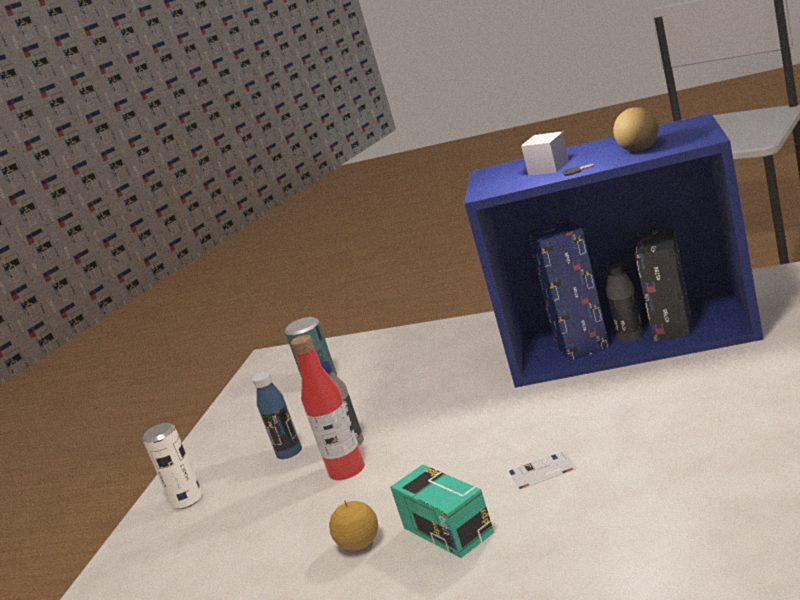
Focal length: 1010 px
the box @ (442, 510) or the bottle @ (327, 414) farther away	the bottle
point (777, 34) or the card @ (542, 469) farther away	point (777, 34)
point (482, 307) or the can @ (172, 465) farther away	point (482, 307)
